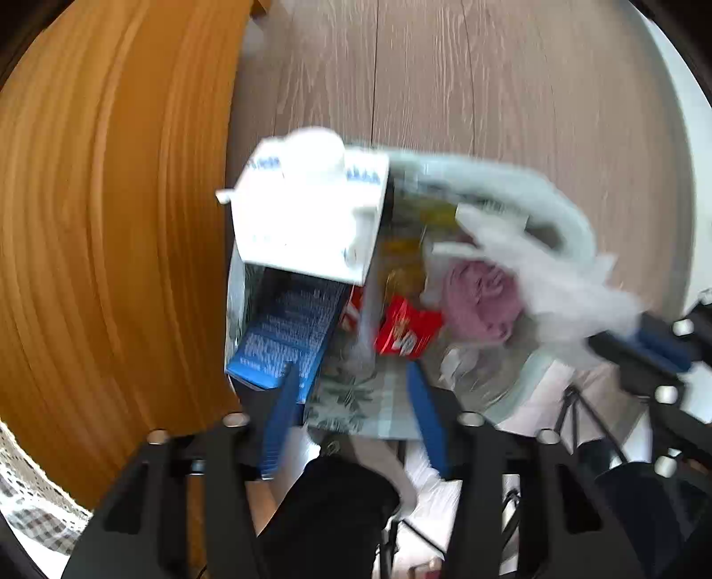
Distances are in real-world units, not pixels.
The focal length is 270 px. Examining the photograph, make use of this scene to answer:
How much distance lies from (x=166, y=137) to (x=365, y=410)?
330mm

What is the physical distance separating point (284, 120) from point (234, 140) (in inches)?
3.30

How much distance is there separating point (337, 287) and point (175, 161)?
0.716 feet

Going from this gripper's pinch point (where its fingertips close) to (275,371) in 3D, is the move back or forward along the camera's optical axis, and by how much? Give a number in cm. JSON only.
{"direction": "forward", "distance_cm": 5.3}

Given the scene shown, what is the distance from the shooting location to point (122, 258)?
16.7cm

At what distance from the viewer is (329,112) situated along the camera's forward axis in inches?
12.52

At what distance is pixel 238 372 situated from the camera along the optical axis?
0.585ft

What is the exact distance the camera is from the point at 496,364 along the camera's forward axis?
22.4 centimetres

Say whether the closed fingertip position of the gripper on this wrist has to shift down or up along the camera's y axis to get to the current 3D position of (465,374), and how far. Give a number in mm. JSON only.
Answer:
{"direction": "down", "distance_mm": 38}

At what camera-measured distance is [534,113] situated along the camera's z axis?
0.28 meters

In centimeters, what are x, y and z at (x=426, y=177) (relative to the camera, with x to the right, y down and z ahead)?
(4.6, -7.5, 15.3)

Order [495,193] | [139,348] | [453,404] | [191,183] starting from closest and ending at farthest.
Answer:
[453,404] → [495,193] → [139,348] → [191,183]

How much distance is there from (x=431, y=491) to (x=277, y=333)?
591 mm

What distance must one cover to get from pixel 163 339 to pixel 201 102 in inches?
10.77

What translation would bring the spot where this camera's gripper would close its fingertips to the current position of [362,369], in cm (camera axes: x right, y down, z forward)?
(1.1, 3.4, 13.7)

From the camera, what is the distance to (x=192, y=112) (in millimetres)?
216

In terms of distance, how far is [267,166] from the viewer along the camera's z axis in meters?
0.12

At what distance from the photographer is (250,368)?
182 mm

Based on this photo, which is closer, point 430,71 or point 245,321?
point 245,321

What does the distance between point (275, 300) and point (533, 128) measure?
0.43 metres

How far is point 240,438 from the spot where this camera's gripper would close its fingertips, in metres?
0.07

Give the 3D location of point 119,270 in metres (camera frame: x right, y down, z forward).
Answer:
(-0.192, -0.024, 0.165)

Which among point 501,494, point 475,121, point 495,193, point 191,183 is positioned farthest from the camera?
point 475,121

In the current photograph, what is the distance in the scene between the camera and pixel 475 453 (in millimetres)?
62

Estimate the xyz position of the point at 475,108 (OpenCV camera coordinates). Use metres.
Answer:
(0.176, -0.272, 0.292)

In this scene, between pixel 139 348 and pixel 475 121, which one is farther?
pixel 475 121
